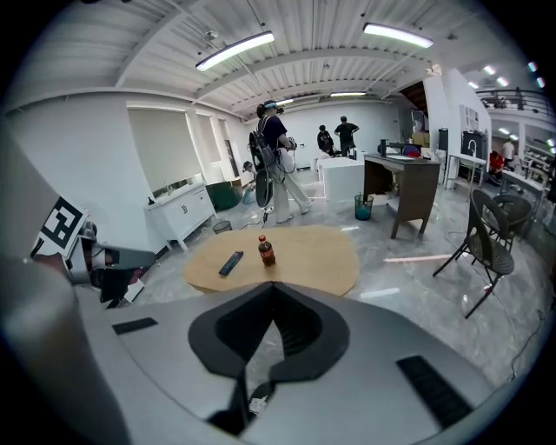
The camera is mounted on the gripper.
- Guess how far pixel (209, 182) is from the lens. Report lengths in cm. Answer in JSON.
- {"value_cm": 317.1}
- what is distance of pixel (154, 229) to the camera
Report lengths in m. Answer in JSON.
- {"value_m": 1.621}
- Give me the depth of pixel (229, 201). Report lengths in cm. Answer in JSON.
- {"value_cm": 287.1}
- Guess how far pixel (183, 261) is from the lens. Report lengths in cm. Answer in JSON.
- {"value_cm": 150.7}
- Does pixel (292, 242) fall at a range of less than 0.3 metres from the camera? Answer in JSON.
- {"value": false}
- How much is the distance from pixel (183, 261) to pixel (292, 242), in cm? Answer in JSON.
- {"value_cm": 160.5}
